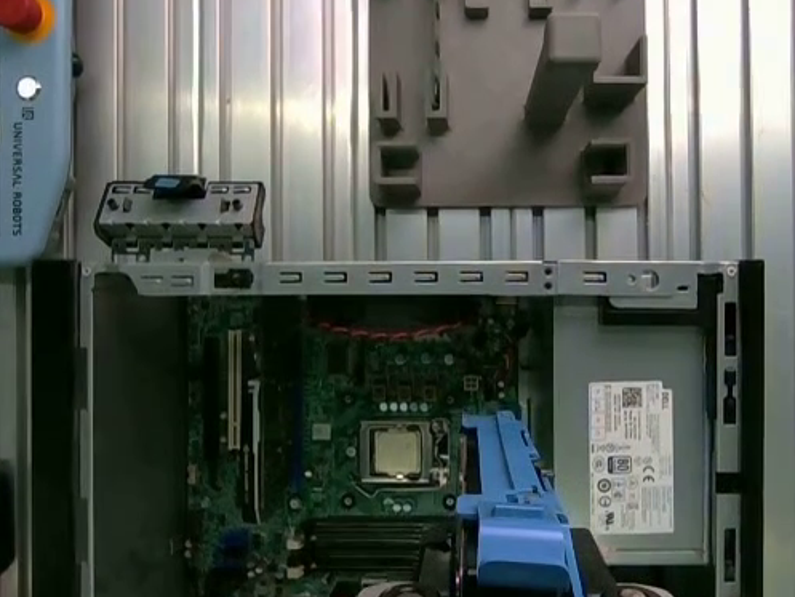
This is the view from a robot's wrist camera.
Question: A vertical line sweeps across the photo from right to left. Which does it reach last, the red button seen at (16, 12) or the white sticker seen at (632, 412)?
Answer: the red button

Question: Hauling the white sticker seen at (632, 412) over to the red button seen at (16, 12), which side of the white sticker seen at (632, 412) is the leading side, left or right?
Answer: left

Question: Scanning this photo from top to bottom, which do you reach first, the white sticker seen at (632, 412) or the red button seen at (16, 12)?
Answer: the red button

